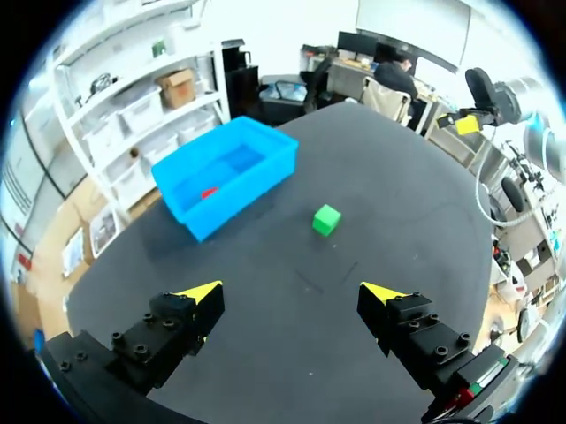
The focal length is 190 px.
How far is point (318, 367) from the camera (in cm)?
17.5
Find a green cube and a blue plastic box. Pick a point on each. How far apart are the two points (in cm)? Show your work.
Green cube: pixel (327, 218), depth ≈ 26.9 cm
Blue plastic box: pixel (244, 156), depth ≈ 38.3 cm
Gap across the image ≈ 20.4 cm
Depth gap = 38.3 − 26.9 = 11.4 cm
Straight-line distance = √(gap across the image² + depth gap²) = √(20.4² + 11.4²) = 23.4 cm
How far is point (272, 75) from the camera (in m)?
1.76
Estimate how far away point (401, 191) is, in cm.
35.3
